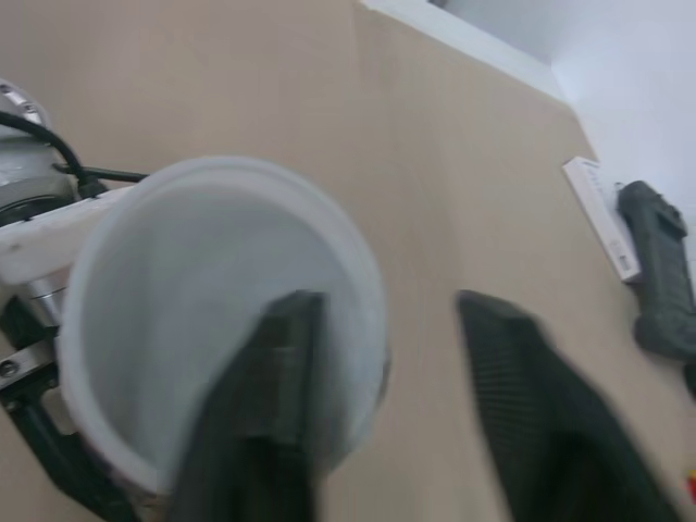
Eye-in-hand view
| the point at (x=190, y=318) distance from lens (cm) | 9.9 |
| depth reading for the point at (x=550, y=97) (cm) | 68.5 |
| the point at (x=417, y=38) observed depth (cm) | 55.6 |
